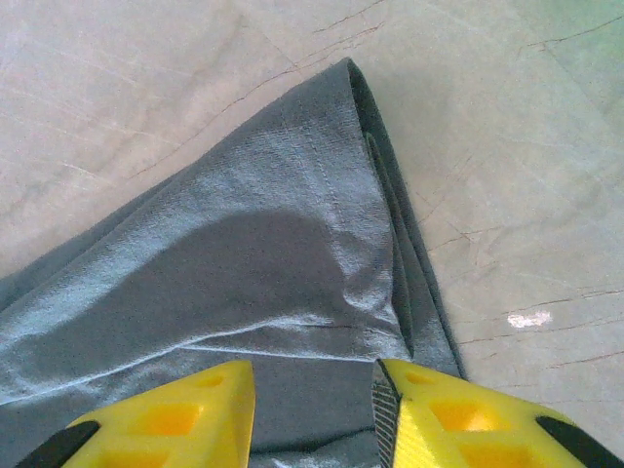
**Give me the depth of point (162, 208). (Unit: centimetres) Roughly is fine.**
about 14 centimetres

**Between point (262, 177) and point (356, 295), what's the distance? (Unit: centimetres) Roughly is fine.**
about 6 centimetres

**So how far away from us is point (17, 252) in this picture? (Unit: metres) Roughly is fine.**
about 0.19 metres

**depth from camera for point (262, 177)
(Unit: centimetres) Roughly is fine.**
about 13 centimetres

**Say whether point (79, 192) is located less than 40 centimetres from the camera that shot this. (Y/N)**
Y

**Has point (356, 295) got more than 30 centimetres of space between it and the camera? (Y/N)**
N

